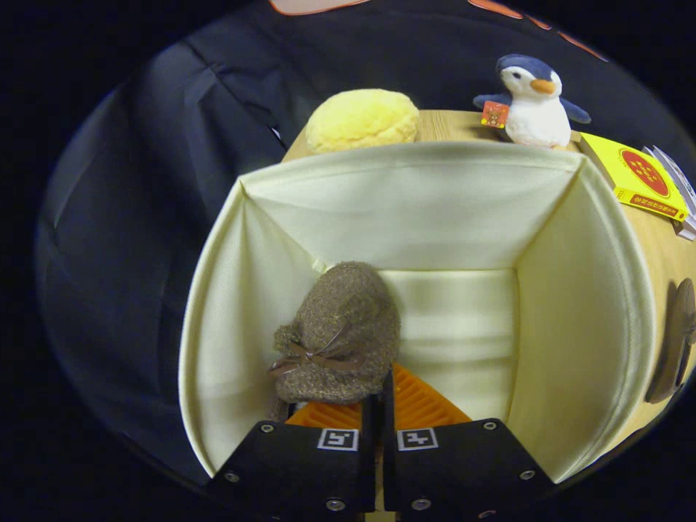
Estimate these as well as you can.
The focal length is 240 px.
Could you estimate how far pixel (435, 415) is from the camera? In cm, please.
7.4 centimetres
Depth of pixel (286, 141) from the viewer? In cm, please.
70.5 centimetres
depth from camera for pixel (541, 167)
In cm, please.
8.0 centimetres
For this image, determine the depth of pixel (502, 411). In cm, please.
14.7 centimetres
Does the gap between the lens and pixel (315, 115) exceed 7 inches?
yes
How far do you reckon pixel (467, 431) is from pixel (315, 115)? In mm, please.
389 millimetres
